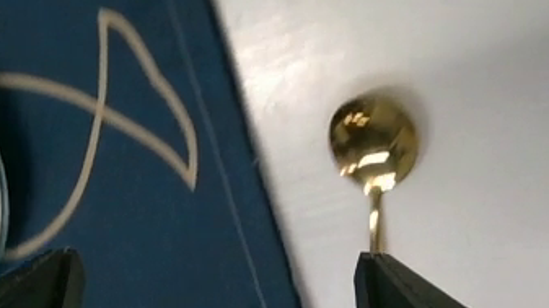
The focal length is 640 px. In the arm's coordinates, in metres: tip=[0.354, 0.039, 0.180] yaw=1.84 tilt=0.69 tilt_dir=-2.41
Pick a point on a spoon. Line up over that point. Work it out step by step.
Spoon: at (373, 136)
Spot straight below the gripper: (349, 144)
Gap right in the picture: about 0.011 m
Gap up in the picture: about 0.005 m
Picture right, in the arm's axes = (cos(yaw), sin(yaw)) = (cos(1.84), sin(1.84)) = (-0.266, 0.964)
Picture up, in the arm's axes = (-sin(yaw), cos(yaw)) = (-0.964, -0.266)
Move = gap right * picture right + gap up * picture up = 0.011 * (-0.266, 0.964) + 0.005 * (-0.964, -0.266) = (-0.008, 0.009) m
New position = tip + move = (0.354, 0.039) + (-0.008, 0.009) = (0.346, 0.048) m
Distance to move = sqrt((-0.008)^2 + 0.009^2) = 0.012 m
Lined up before the move (within 0.02 m)? 0.012 < 0.02, so yes
